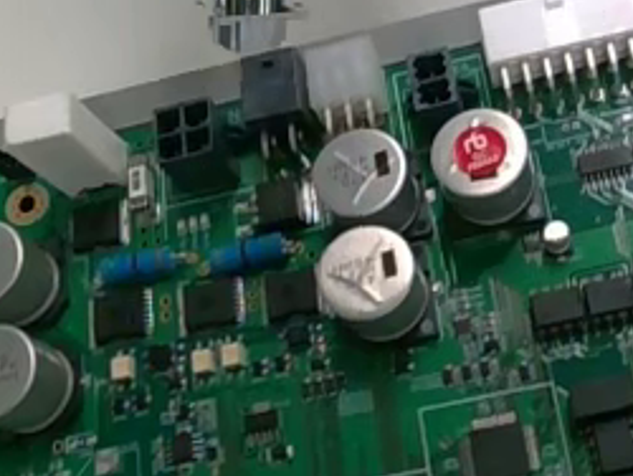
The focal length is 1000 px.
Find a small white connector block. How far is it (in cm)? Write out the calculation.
Position in the image: (59, 137)
Opposite edges: (18, 103), (112, 184)
Size in pixels = √((112 - 18)² + (184 - 103)²) = 124 px
Actual size ≈ 2.5 cm
Distance = focal length · actual size / size in pixels = 1000 · 2.5 / 124 = 20.2 cm
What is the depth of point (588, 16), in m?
0.193
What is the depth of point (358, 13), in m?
0.404
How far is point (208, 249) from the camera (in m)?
0.199
